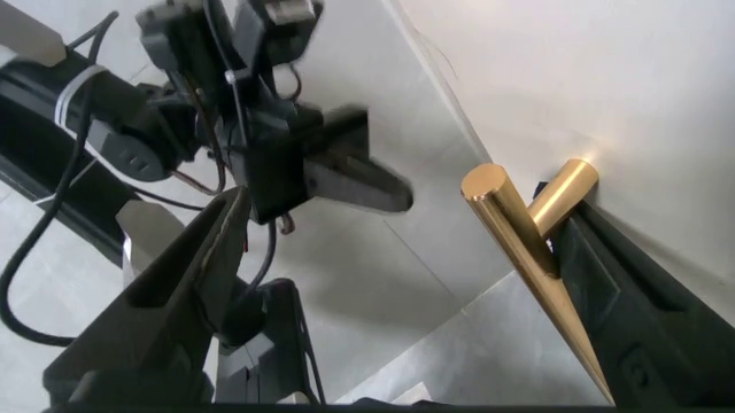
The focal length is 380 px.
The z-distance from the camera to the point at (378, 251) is 728 mm.
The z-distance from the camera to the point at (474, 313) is 824 mm.
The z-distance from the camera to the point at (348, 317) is 789 mm.
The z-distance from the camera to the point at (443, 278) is 796 mm.
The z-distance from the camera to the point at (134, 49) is 502 mm.
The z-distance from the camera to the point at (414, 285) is 787 mm.
